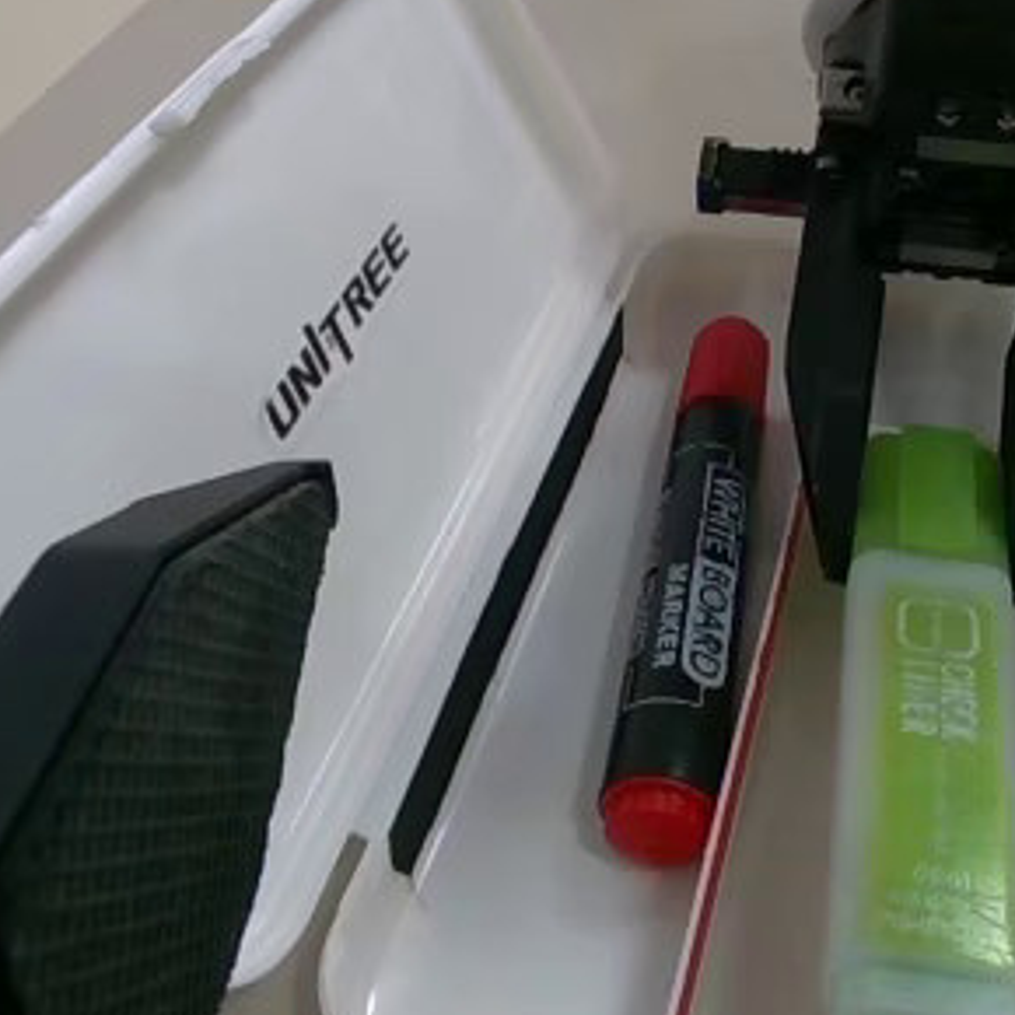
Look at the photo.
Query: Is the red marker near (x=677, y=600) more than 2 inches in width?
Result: Nope
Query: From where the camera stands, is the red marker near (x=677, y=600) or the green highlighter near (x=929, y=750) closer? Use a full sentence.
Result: Between the green highlighter near (x=929, y=750) and the red marker near (x=677, y=600), the nearer to the camera turns out to be the green highlighter.
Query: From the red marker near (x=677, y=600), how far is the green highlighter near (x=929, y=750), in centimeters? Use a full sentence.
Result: The green highlighter near (x=929, y=750) lies at a distance from the red marker near (x=677, y=600) of about 6.1 centimeters.
